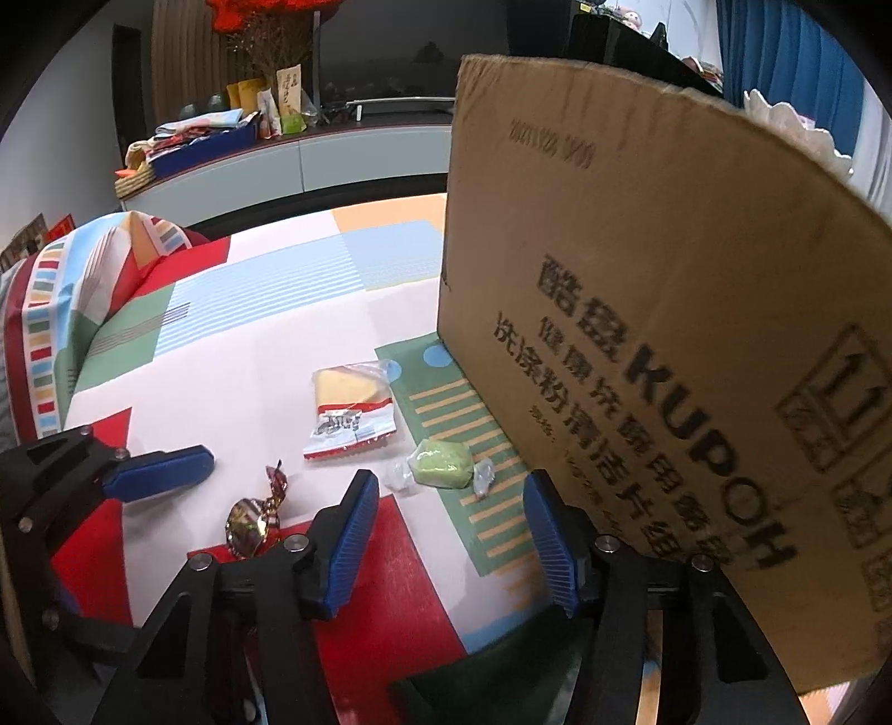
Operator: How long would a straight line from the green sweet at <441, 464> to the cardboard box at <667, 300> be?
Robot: 10.8 cm
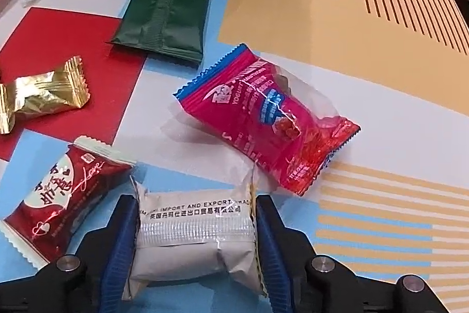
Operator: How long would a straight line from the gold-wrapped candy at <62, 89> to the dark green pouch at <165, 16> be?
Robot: 7.1 cm
